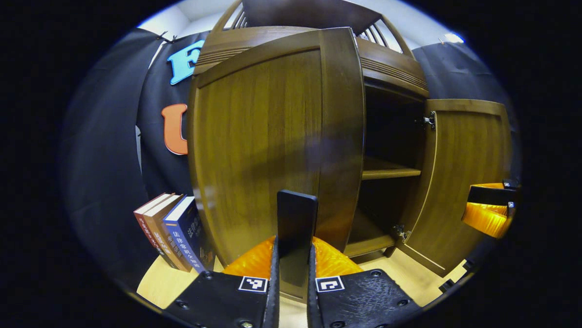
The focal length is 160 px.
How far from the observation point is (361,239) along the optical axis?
15.75 inches

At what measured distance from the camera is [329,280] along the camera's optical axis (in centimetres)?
5.8

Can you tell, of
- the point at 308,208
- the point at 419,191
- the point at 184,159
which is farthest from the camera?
the point at 184,159

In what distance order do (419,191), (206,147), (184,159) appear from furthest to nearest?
(184,159), (419,191), (206,147)

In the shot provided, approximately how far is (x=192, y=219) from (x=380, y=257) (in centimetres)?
60.0

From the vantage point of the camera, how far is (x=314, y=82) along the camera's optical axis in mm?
122

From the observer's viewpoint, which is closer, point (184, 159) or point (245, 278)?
point (245, 278)

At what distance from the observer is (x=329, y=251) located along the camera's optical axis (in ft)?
0.316

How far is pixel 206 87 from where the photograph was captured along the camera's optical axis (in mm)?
178

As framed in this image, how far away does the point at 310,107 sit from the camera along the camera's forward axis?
0.426 feet

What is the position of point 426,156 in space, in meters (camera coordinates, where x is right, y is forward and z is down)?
(0.335, 0.280, -0.024)

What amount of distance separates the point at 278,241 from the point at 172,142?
2.325 ft

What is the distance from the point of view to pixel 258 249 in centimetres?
10.3

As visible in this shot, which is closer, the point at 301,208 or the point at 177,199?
the point at 301,208

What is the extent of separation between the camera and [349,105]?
117 millimetres

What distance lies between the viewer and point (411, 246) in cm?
28.7

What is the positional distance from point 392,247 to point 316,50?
59.0 centimetres

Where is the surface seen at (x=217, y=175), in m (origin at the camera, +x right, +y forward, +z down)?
(-0.105, 0.206, 0.019)

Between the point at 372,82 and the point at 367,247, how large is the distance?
0.479m

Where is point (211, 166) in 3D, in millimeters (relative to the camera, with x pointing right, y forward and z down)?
(-115, 207, 4)

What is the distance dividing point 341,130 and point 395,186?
415 mm

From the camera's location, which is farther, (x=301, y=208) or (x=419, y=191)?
(x=419, y=191)

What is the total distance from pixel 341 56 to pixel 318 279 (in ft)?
0.619
